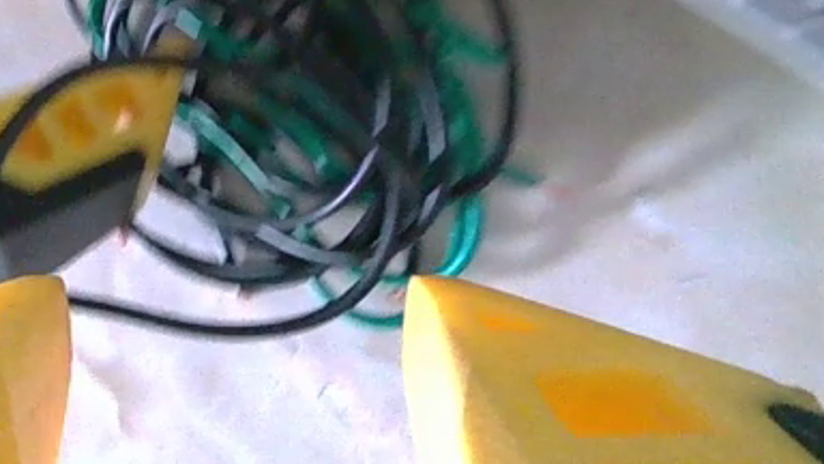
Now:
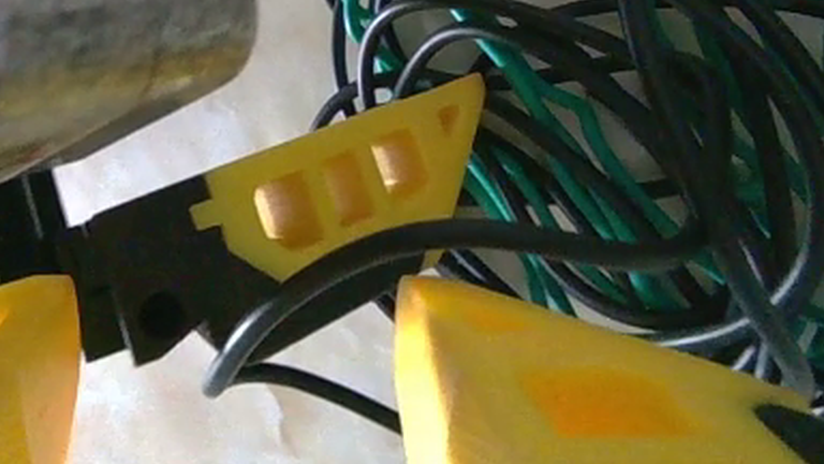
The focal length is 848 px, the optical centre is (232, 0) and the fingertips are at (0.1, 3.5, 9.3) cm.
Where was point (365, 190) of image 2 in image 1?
[82, 120]
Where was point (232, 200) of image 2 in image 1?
out of view
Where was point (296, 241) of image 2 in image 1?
[32, 159]
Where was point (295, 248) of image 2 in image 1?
[32, 165]
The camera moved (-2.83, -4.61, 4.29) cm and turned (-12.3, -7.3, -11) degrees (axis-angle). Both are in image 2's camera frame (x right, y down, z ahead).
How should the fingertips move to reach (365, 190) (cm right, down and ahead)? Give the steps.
In image 1: (82, 120)
Lens distortion: small
Corrected for the turn = (82, 120) rotated by (12.3, 7.3, 11) degrees = (189, -82)
Disparity in y = -82 - 190 = -272 px
Pixels from centre = -82 - 0 = -82 px
Depth = (focal length × move down - pixels from centre × move ahead) / disparity = (848 × (-4.61) - (-82) × 4.29) / (-272) = (-3909.28 - (-351.78)) / (-272) = -3557.5 / (-272) = 13.1 cm
Right of the camera = (x - centre x) × depth / focal length = (365 - 232) × 13.1 / 848 = 2.1 cm
Down from the camera = (y - centre y) × depth / focal length = (190 - 0) × 13.1 / 848 = 2.9 cm
Offset = (right, down, depth) - fingertips = (2.1, 2.9, 13.1) - (0.1, 3.5, 9.3) = (2.0, -0.6, 3.8) cm
Between the fingers? no
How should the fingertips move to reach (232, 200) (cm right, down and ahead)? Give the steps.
In image 1: out of view, so can't triangulate
Depth ≈ 11.8 cm
Right of the camera = (x - centre x) × depth / focal length = (232 - 232) × 11.8 / 848 = 0.0 cm
Down from the camera = (y - centre y) × depth / focal length = (200 - 0) × 11.8 / 848 = 2.8 cm
Offset = (right, down, depth) - fingertips = (0.0, 2.8, 11.8) - (0.1, 3.5, 9.3) = (-0.1, -0.7, 2.5) cm
Between the fingers? no
